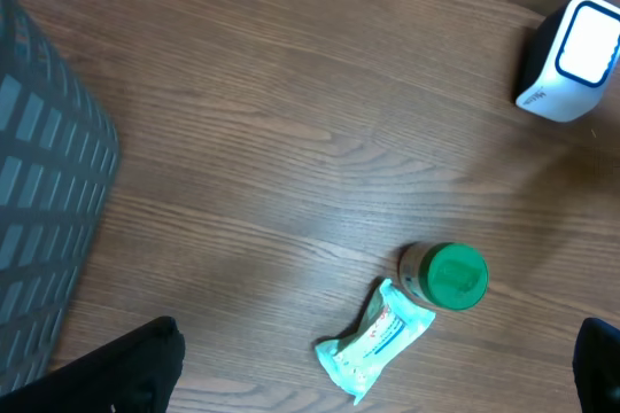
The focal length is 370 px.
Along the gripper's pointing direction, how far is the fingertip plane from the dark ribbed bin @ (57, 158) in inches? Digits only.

6.7

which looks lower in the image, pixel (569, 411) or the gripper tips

pixel (569, 411)

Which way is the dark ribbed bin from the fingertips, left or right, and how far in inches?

8.2 left

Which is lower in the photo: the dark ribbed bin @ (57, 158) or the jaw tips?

the jaw tips

